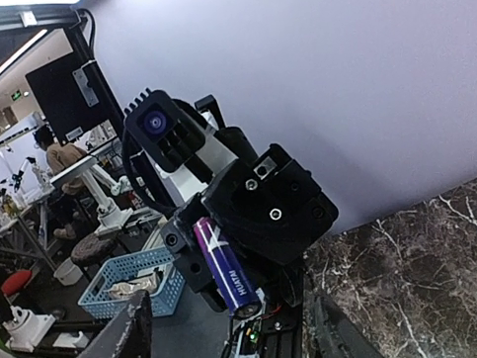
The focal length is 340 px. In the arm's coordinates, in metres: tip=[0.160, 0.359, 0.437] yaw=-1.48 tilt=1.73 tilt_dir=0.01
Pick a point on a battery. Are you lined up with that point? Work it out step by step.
Battery: pixel (225, 267)
Going straight down, the gripper lands at: (231, 308)
Gap right in the picture ≈ 0.000 m
Gap up in the picture ≈ 0.016 m
Picture right, in the arm's axes = (cos(yaw), sin(yaw)) = (cos(-1.48), sin(-1.48)) = (0.091, -0.996)
Picture up, in the arm's axes = (-sin(yaw), cos(yaw)) = (0.996, 0.091)
Move = gap right × picture right + gap up × picture up = 0.000 × (0.091, -0.996) + 0.016 × (0.996, 0.091) = (0.016, 0.001) m
Goal = tip + move = (0.160, 0.359) + (0.016, 0.001) = (0.176, 0.360) m
Distance to move = √(0.016² + 0.001²) = 0.016 m
Lined up (within 0.02 m)? 0.016 < 0.02, so yes
